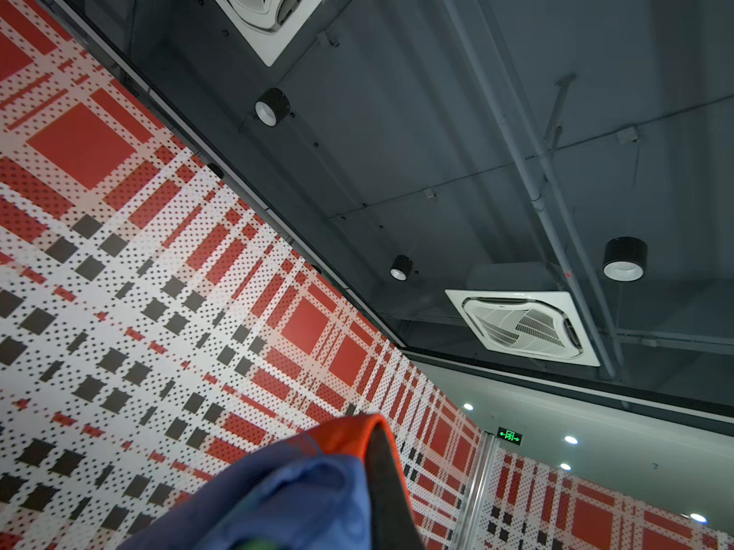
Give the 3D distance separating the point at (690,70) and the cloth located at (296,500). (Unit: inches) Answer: 92.4 in
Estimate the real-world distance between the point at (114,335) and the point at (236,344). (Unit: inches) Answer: 5.6 in
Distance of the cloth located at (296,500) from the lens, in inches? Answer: 2.6 in
